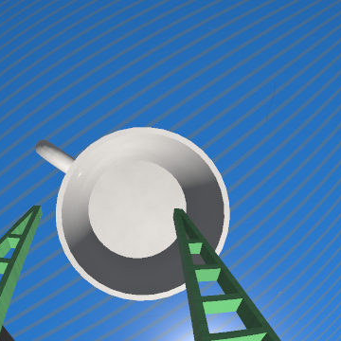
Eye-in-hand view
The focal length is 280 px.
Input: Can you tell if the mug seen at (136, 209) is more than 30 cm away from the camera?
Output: nope
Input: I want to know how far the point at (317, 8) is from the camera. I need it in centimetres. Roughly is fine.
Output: About 29 cm.
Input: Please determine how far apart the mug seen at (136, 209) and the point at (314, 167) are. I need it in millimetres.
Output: Just about 184 mm.
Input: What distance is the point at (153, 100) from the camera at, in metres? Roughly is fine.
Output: About 0.24 m.
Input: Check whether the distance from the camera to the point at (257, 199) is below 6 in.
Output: nope
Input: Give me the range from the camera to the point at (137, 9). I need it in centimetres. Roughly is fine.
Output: About 25 cm.
